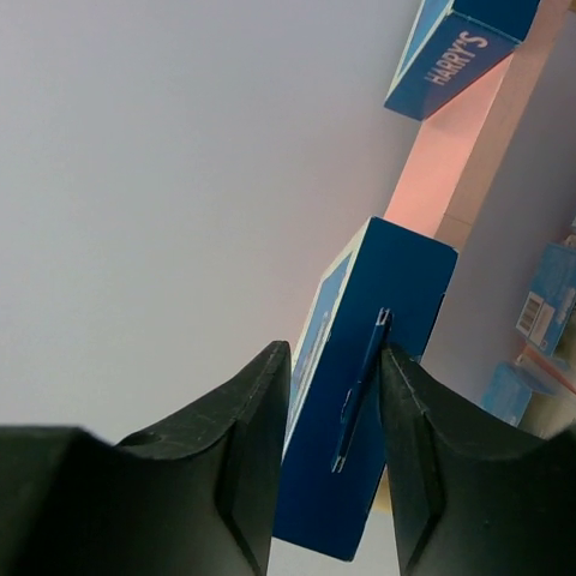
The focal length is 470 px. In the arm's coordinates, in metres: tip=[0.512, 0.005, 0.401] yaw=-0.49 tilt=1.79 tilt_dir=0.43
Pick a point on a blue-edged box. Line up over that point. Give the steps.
Blue-edged box: pixel (391, 269)
Spot straight below the gripper: (334, 348)
Error right in the picture ≈ 0.029 m
Error up in the picture ≈ 0.002 m
Picture right, in the arm's axes = (cos(yaw), sin(yaw)) = (cos(-0.49), sin(-0.49)) = (0.882, -0.471)
Picture up, in the arm's axes = (-sin(yaw), cos(yaw)) = (0.471, 0.882)
Move = error right × picture right + error up × picture up = 0.029 × (0.882, -0.471) + 0.002 × (0.471, 0.882) = (0.027, -0.012) m
Goal = tip + move = (0.512, 0.005) + (0.027, -0.012) = (0.539, -0.007) m
Distance to move = √(0.027² + (-0.012)²) = 0.030 m
Already lined up (within 0.02 m)? 0.030 ≥ 0.02, so no
